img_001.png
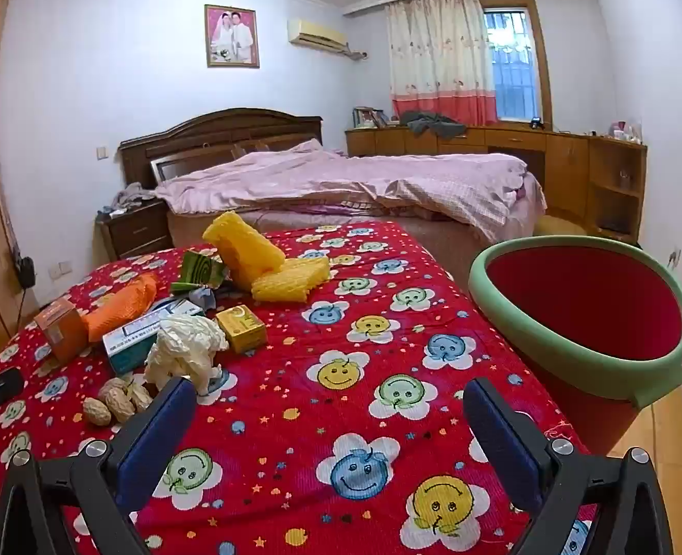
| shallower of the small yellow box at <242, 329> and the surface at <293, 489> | surface at <293, 489> |
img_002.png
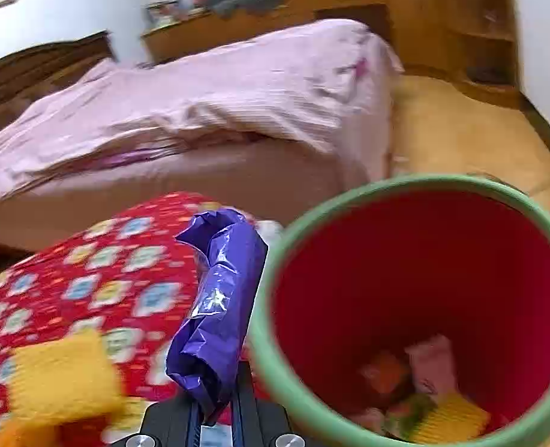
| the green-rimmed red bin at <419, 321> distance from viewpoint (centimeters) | 38 |
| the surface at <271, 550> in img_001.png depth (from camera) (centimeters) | 9 |
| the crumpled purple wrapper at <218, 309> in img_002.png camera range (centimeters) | 10 |
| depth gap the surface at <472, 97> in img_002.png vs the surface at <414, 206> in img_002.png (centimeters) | 178 |
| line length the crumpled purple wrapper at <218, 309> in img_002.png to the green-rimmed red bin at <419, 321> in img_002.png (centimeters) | 35 |
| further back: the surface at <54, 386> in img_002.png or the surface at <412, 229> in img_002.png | surface at <412, 229> in img_002.png |
